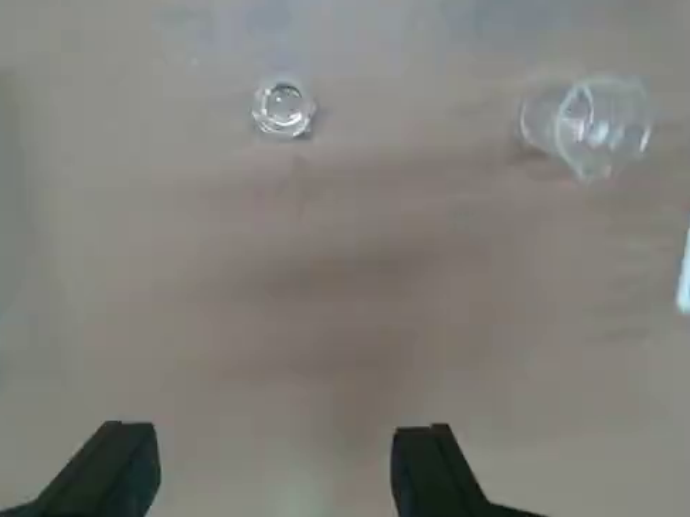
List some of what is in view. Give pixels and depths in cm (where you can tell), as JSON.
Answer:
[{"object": "little glass cup", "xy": [281, 108]}, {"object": "bigger glass", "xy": [585, 125]}, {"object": "table", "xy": [325, 299], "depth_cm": 58.5}]

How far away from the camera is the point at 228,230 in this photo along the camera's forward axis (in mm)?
555

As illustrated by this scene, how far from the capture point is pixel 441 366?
61.8cm

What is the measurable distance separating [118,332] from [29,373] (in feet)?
0.395

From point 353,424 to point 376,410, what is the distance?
0.105 feet

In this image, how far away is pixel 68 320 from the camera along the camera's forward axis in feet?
1.899

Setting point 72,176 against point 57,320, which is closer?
point 72,176

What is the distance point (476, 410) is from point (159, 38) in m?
0.516

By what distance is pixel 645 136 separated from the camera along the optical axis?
545mm

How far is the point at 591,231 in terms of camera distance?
1.887ft

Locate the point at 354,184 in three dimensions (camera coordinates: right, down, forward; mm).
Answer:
(9, -73, 547)

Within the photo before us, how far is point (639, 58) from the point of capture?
20.58 inches

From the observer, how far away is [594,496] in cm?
68.7

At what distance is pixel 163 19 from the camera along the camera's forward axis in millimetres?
489

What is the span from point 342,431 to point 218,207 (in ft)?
0.973

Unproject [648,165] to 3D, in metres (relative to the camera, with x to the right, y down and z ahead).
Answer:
(0.299, -0.092, 0.556)
